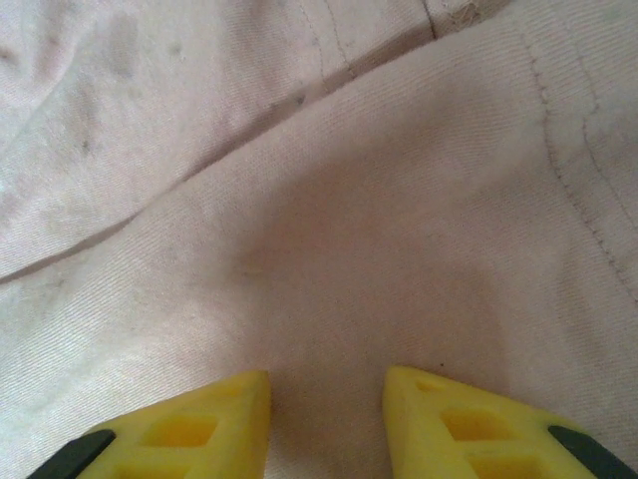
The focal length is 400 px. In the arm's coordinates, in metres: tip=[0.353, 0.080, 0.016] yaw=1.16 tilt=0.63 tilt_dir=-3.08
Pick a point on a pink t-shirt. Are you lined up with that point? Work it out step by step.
Pink t-shirt: at (299, 201)
Where the gripper would land if lowered vertically: (330, 386)
Offset right in the image ≈ -0.007 m
Offset up in the image ≈ 0.045 m
Image right, in the arm's axes = (cos(yaw), sin(yaw)) = (cos(1.16), sin(1.16)) = (0.399, 0.917)
Image up, in the arm's axes = (-sin(yaw), cos(yaw)) = (-0.917, 0.399)
Move = offset right · image right + offset up · image up = -0.007 · (0.399, 0.917) + 0.045 · (-0.917, 0.399) = (-0.044, 0.012) m
Target = tip + move = (0.353, 0.080) + (-0.044, 0.012) = (0.309, 0.092) m
Length of the move = √((-0.044)² + 0.012²) = 0.046 m
Lined up (within 0.02 m)? 0.046 ≥ 0.02, so no
